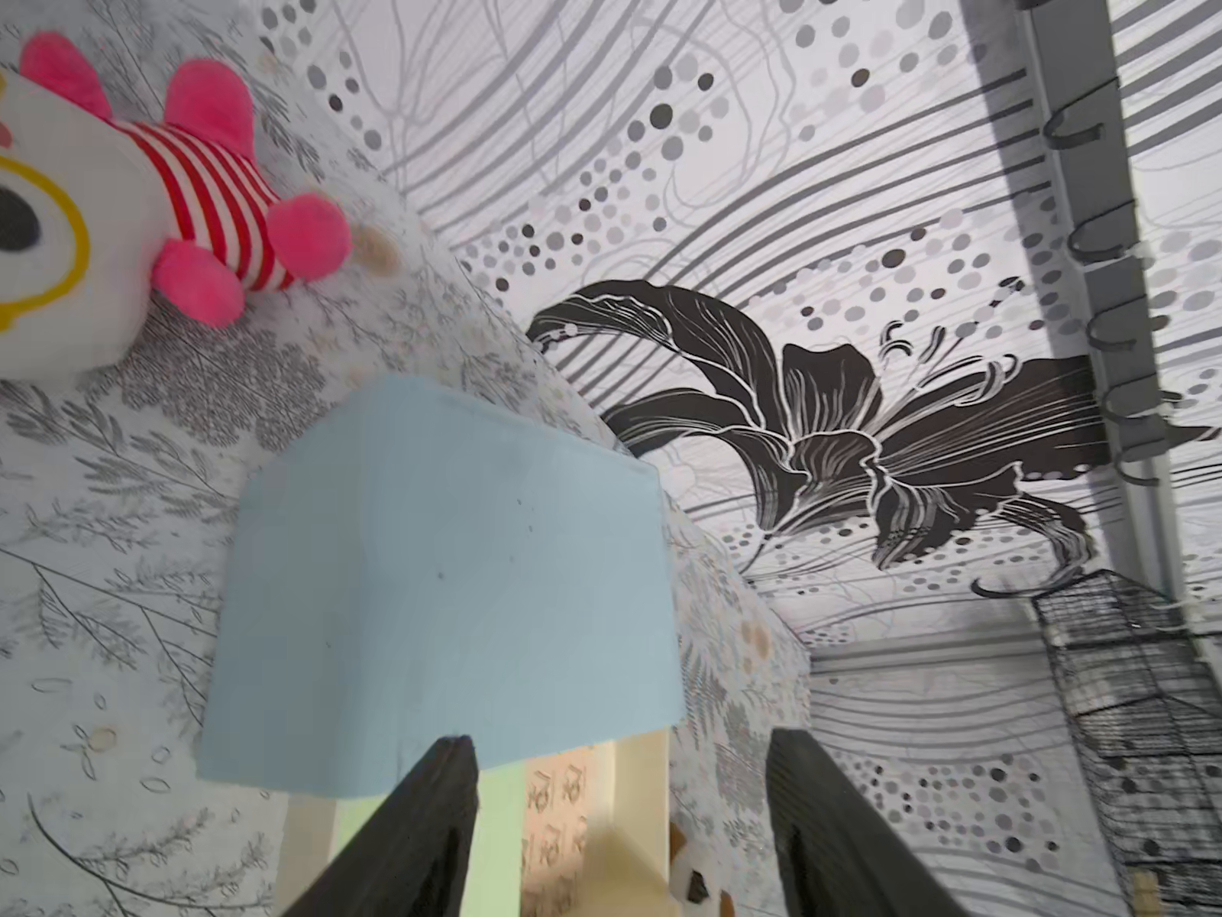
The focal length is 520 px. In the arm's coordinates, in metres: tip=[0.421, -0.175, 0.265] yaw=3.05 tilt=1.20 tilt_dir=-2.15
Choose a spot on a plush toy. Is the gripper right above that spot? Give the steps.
Plush toy: at (48, 208)
Going straight down, the gripper lands at: (350, 756)
Offset right in the picture: about -0.119 m
Offset up in the picture: about 0.170 m
Picture right, in the arm's axes = (cos(yaw), sin(yaw)) = (cos(3.05), sin(3.05)) = (-0.996, 0.091)
Picture up, in the arm's axes = (-sin(yaw), cos(yaw)) = (-0.091, -0.996)
Move = offset right * picture right + offset up * picture up = -0.119 * (-0.996, 0.091) + 0.170 * (-0.091, -0.996) = (0.103, -0.180) m
Target = tip + move = (0.421, -0.175) + (0.103, -0.180) = (0.524, -0.355) m
Distance to move = sqrt(0.103^2 + (-0.180)^2) = 0.207 m
Lined up (within 0.02 m)? 0.207 >= 0.02, so no
